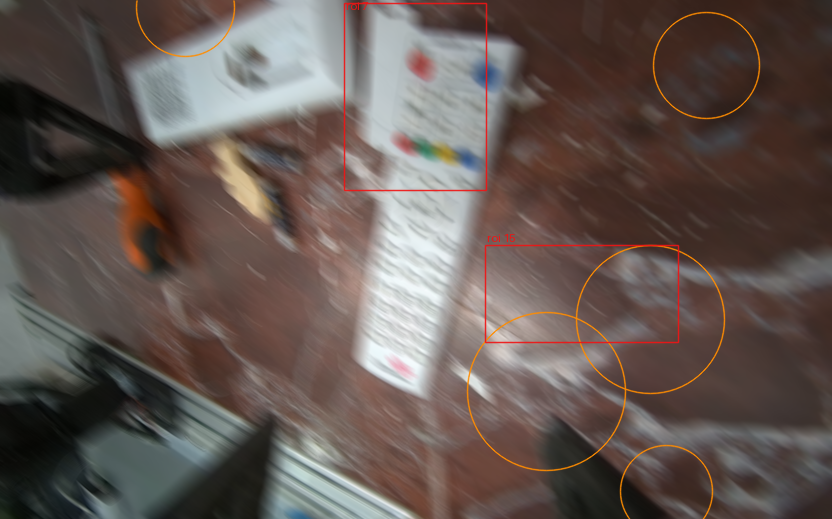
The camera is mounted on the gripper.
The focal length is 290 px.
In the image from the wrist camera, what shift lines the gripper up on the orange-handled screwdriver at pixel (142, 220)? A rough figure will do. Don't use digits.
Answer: Twenty-three centimetres to the left / zero centimetres up
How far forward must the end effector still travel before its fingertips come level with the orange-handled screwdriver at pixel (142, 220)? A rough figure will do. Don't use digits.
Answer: Eighteen centimetres
